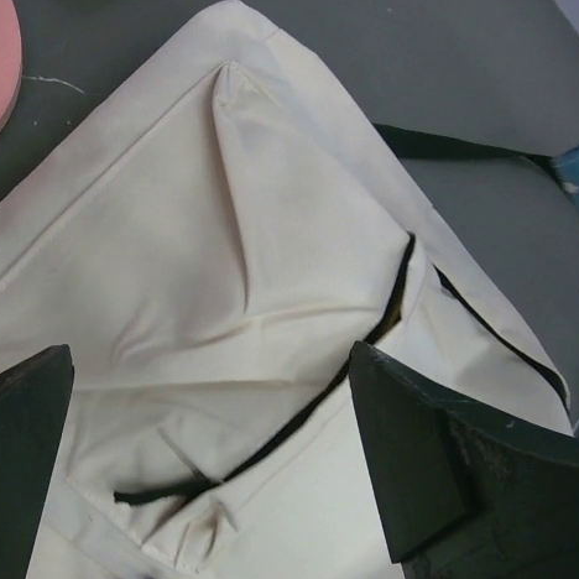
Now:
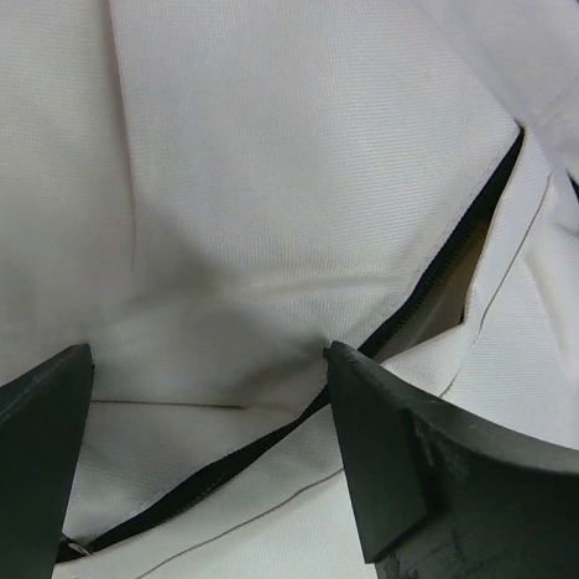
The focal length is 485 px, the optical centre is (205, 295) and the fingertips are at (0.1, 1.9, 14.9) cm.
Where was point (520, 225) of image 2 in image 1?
[417, 284]
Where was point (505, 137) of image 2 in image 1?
[404, 238]
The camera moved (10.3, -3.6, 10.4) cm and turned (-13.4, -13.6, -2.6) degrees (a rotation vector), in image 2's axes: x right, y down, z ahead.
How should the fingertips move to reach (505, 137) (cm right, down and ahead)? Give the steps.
Same point in image 1: (404, 238)
Lens distortion: small
With the camera's turn undone = (404, 238) rotated by (13.4, 13.6, 2.6) degrees = (581, 113)
Shift in x = 581 - 505 = 76 px
Pixels from centre = 581 - 205 = 376 px
Depth = (focal length × move right - pixels from centre × move ahead) / shift = (485 × 10.3 - 376 × 10.4) / 76 = (4995.5 - 3910.4) / 76 = 1085.1 / 76 = 14.3 cm
Right of the camera ≈ 9.0 cm
Down from the camera ≈ -4.7 cm
From the fingertips = (right, down, depth) - fingertips = (9.0, -4.7, 14.3) - (0.1, 1.9, 14.9) = (8.9, -6.6, -0.6) cm
Would the fingertips close on that exact spot? no
